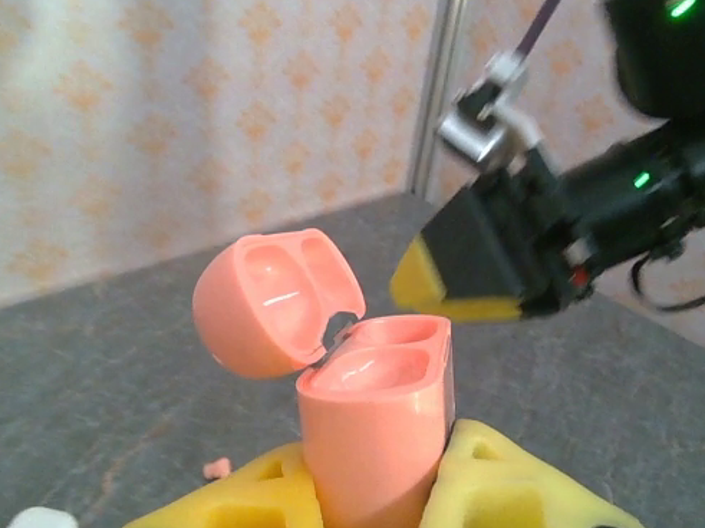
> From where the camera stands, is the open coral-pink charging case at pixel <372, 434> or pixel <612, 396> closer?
The open coral-pink charging case at pixel <372, 434>
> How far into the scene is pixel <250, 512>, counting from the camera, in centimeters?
7.0 cm
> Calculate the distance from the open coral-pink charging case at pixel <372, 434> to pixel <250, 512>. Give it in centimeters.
1.8 cm
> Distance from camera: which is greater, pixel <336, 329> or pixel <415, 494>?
Pixel <336, 329>
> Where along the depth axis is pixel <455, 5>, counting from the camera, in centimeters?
86.4 cm
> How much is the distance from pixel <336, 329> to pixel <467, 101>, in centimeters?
23.1 cm
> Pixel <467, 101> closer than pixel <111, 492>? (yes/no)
Yes
